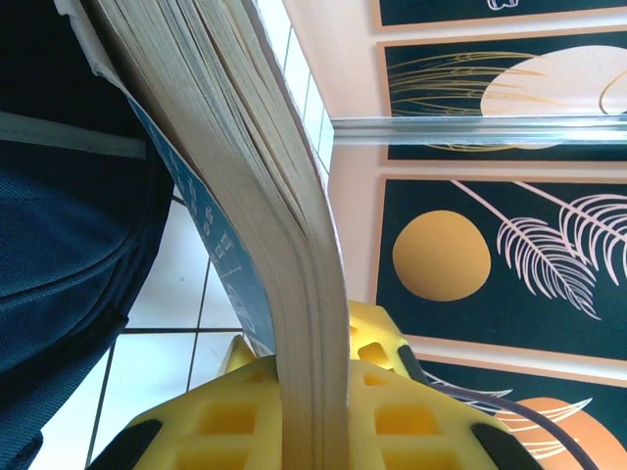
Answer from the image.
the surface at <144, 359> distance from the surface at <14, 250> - 16.8 centimeters.
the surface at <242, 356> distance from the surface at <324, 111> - 60.9 centimeters.
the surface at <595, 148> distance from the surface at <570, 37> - 27.4 centimeters.
